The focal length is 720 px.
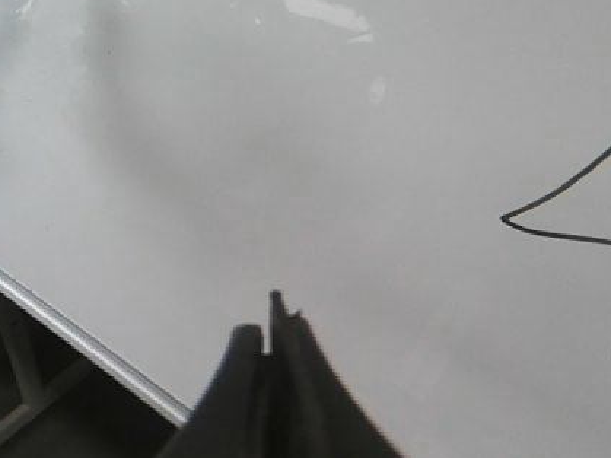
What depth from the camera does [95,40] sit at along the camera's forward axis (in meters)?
0.565

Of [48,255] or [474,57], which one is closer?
[474,57]

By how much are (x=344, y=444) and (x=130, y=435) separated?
1.321 metres

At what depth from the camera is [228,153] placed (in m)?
0.509

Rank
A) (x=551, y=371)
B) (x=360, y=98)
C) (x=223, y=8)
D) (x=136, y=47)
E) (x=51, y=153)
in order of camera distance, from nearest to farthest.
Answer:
1. (x=551, y=371)
2. (x=360, y=98)
3. (x=223, y=8)
4. (x=136, y=47)
5. (x=51, y=153)

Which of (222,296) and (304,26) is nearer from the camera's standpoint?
(304,26)

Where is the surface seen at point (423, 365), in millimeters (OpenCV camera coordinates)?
(71, 82, 449)

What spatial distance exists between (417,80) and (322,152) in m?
0.077

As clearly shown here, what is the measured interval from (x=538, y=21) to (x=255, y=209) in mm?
217

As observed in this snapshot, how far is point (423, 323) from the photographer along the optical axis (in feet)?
1.467

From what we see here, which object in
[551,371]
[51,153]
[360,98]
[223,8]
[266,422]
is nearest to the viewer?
[266,422]

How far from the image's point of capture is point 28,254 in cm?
62.7

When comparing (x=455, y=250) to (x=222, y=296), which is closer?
(x=455, y=250)

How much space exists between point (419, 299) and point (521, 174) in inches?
3.82

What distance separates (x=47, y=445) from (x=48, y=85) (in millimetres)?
900

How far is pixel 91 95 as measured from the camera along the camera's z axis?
57.2 centimetres

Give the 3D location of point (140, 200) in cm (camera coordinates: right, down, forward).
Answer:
(-12.9, -2.2, 55.5)

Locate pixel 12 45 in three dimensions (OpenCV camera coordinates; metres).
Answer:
(-0.259, -0.162, 0.616)

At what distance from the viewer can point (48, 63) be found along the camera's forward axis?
1.949 feet

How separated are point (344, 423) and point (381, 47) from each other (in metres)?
0.390

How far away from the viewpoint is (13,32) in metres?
0.613

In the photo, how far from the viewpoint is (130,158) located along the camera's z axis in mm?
557

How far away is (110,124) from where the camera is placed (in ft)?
1.852
